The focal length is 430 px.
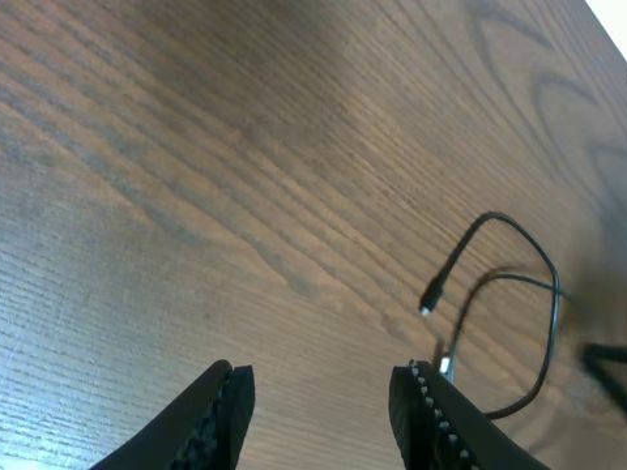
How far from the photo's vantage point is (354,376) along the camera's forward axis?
30.0 centimetres

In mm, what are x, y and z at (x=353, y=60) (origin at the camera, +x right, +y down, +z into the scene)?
(26, -113, 274)

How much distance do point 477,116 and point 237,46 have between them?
0.196m

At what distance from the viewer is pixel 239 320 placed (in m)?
0.255

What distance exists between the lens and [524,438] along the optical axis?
0.403 m

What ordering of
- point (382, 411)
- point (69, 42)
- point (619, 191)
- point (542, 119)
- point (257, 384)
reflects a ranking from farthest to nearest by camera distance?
point (619, 191), point (542, 119), point (382, 411), point (257, 384), point (69, 42)

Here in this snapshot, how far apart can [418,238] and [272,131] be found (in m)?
0.136

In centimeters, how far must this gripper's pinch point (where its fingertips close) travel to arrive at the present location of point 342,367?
20.8

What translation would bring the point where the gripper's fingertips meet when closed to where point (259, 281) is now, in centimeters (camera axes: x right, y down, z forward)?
(-3.4, -0.6, 16.4)

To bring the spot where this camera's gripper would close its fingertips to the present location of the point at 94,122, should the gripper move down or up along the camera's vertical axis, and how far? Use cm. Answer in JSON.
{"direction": "up", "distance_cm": 8.9}

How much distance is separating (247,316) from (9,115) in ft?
0.512

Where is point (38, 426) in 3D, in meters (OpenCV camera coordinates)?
(-0.136, 0.095, 0.212)

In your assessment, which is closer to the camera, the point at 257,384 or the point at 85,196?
the point at 85,196

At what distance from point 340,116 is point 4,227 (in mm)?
192

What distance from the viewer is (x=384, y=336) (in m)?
0.309

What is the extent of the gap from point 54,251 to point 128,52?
10.5cm

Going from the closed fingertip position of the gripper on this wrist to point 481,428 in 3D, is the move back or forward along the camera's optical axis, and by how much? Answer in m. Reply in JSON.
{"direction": "back", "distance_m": 0.031}

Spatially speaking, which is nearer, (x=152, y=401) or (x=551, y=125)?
(x=152, y=401)

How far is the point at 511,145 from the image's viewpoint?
1.158 ft

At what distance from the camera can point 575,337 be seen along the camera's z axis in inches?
16.81

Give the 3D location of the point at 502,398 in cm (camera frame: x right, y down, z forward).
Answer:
(17.2, 15.0, 38.1)

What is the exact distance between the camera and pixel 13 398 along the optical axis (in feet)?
0.676

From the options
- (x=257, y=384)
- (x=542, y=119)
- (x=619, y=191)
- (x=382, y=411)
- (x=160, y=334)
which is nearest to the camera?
(x=160, y=334)

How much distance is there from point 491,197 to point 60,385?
0.324m

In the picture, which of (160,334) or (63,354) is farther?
(160,334)

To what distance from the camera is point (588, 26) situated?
387mm

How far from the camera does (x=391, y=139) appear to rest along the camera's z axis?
294 mm
